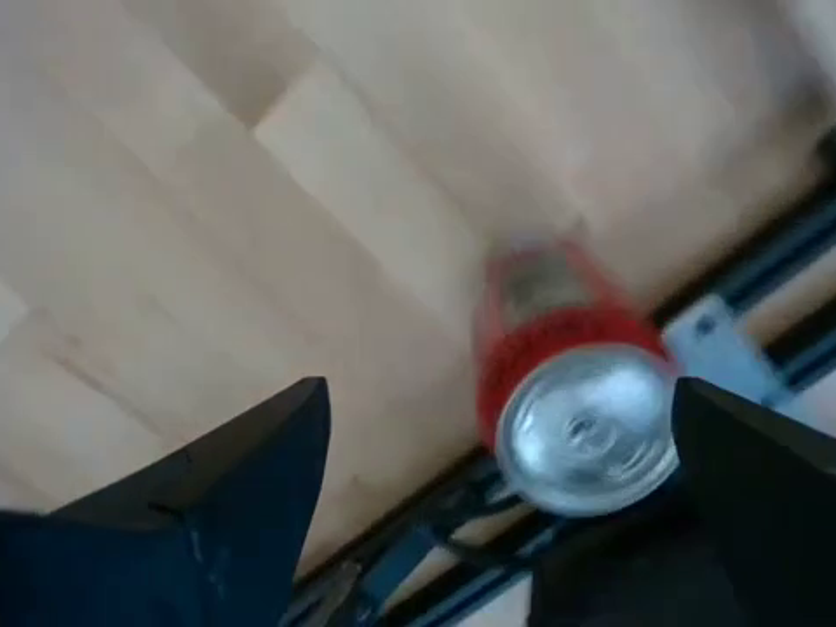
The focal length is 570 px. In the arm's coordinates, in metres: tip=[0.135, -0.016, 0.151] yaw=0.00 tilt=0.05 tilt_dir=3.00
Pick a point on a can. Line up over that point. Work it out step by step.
Can: pixel (577, 387)
Going straight down, the gripper lands at: (494, 230)
Error right in the image ~ 0.022 m
Error up in the image ~ -0.018 m
Image right, in the arm's axes = (cos(yaw), sin(yaw)) = (cos(0.00), sin(0.00)) = (1.000, 0.000)
Image up, in the arm's axes = (-sin(yaw), cos(yaw)) = (0.000, 1.000)
Move = error right * image right + error up * image up = 0.022 * (1.000, 0.000) + (-0.018) * (0.000, 1.000) = (0.022, -0.018) m
Goal = tip + move = (0.135, -0.016) + (0.022, -0.018) = (0.157, -0.034) m
Distance to move = sqrt(0.022**2 + (-0.018)**2) = 0.028 m
Lined up before the move (within 0.02 m)? 0.028 >= 0.02, so no
